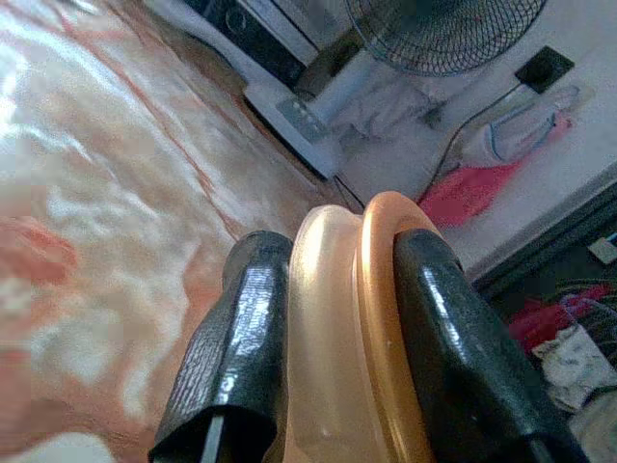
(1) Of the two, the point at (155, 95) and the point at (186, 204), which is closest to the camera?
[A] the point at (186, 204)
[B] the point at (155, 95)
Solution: A
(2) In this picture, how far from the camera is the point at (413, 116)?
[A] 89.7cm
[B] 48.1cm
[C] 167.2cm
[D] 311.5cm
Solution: A
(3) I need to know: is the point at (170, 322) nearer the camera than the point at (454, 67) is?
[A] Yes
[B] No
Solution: A
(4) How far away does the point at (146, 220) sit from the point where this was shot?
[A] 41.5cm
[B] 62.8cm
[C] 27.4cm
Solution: C
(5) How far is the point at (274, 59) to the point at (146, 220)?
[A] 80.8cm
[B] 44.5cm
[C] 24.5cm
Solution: A
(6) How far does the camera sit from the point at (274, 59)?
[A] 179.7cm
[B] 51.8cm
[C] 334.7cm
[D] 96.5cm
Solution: D
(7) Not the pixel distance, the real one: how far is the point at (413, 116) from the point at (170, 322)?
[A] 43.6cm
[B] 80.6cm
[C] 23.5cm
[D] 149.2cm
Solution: B
